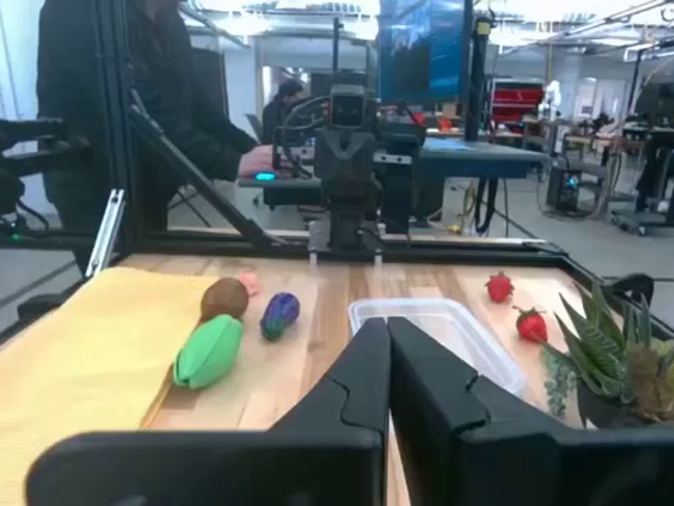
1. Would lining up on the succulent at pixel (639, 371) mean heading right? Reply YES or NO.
YES
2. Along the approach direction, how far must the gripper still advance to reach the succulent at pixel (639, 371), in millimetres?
Estimated 159 millimetres.
